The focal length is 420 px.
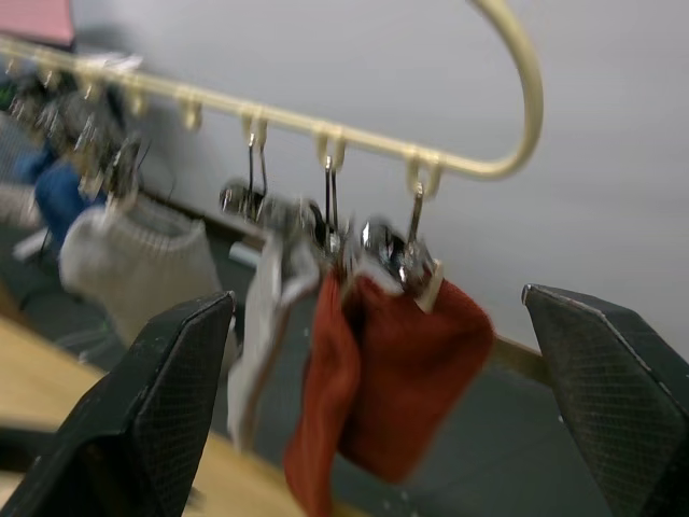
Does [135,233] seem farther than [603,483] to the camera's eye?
Yes

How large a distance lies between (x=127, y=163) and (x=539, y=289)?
234 mm

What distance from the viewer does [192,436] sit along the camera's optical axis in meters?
0.077

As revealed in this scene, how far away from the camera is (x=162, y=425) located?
0.212 ft

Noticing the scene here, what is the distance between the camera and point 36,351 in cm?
37.0

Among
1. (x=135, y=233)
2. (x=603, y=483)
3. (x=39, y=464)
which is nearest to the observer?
(x=39, y=464)

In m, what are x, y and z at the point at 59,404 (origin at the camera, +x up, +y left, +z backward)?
(-0.120, 0.226, -0.328)

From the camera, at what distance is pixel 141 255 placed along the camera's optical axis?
0.258 m

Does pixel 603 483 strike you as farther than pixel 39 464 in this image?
Yes

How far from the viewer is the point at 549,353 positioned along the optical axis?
0.309ft

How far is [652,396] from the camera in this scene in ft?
0.206

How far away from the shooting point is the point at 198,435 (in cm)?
8.0

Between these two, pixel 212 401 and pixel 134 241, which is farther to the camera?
pixel 134 241

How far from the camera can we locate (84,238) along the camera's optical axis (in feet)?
0.803

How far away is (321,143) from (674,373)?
0.195 metres

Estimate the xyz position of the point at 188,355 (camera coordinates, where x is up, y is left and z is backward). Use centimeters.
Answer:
(-1.9, 2.9, -7.7)

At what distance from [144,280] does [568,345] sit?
0.827 feet

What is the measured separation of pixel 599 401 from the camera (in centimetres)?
7.5

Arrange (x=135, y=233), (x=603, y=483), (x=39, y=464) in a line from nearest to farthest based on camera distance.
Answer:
1. (x=39, y=464)
2. (x=603, y=483)
3. (x=135, y=233)

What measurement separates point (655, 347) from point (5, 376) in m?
0.450

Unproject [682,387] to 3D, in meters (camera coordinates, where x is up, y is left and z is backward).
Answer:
(-0.020, -0.050, -0.061)
